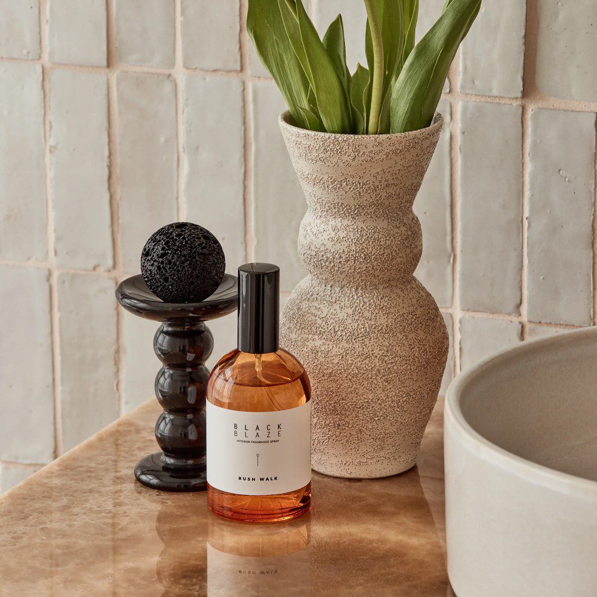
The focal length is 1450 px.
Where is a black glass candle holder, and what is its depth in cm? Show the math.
Position in the image: (178, 381)
Edge pixels: (177, 491), (180, 304)
Apparent size = sqrt((180 - 177)**2 + (491 - 304)**2) = 187 px
Real size ~ 12.4 cm
Depth = focal length * real size / apparent size = 1450 * 12.4 / 187 = 96.1 cm
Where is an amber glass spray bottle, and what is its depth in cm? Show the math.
Position in the image: (258, 414)
Edge pixels: (258, 263), (259, 521)
Apparent size = sqrt((259 - 258)**2 + (521 - 263)**2) = 258 px
Real size ~ 16.1 cm
Depth = focal length * real size / apparent size = 1450 * 16.1 / 258 = 90.5 cm
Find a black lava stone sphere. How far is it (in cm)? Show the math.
Position in the image: (182, 263)
Edge pixels: (141, 260), (225, 265)
Apparent size = sqrt((225 - 141)**2 + (265 - 260)**2) = 84 px
Real size ~ 5.4 cm
Depth = focal length * real size / apparent size = 1450 * 5.4 / 84 = 93.2 cm
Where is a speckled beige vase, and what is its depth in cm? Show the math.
Position in the image: (363, 298)
Edge pixels: (357, 137), (369, 477)
Apparent size = sqrt((369 - 357)**2 + (477 - 137)**2) = 340 px
Real size ~ 22.1 cm
Depth = focal length * real size / apparent size = 1450 * 22.1 / 340 = 94.3 cm
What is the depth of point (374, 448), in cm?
96.3
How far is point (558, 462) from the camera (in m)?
0.901
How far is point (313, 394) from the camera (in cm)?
95.0
